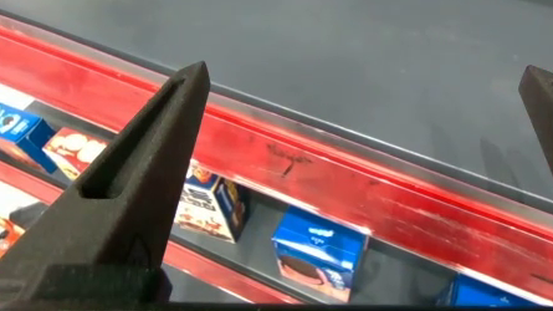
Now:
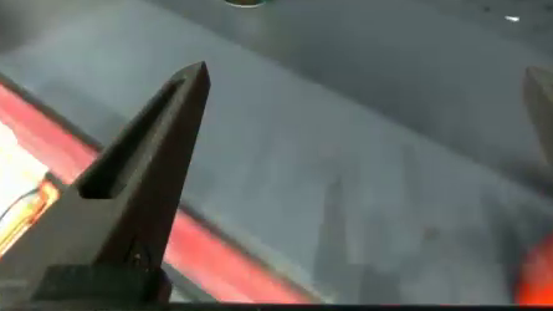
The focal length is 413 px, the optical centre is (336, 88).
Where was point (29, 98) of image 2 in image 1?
[20, 18]
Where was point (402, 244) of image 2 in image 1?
out of view
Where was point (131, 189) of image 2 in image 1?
on the gripper
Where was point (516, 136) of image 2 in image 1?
out of view
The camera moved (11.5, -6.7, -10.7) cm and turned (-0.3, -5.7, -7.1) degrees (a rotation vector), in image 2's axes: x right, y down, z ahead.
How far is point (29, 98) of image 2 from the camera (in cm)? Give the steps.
Match in image 1: (20, 18)
Lens distortion: small
Without the rotation = (20, 18) rotated by (0.3, 5.7, 7.1) degrees = (91, -13)
Shift in y = -13 - 98 = -111 px
Pixels from centre = -13 - 88 = -101 px
Depth = (focal length × move down - pixels from centre × move ahead) / shift = (413 × (-6.7) - (-101) × (-10.7)) / (-111) = (-2767.1 - 1080.7) / (-111) = -3847.8 / (-111) = 34.7 cm
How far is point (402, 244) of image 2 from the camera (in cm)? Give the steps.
Match in image 1: out of view, so can't triangulate
Depth by eye ≈ 28.0 cm
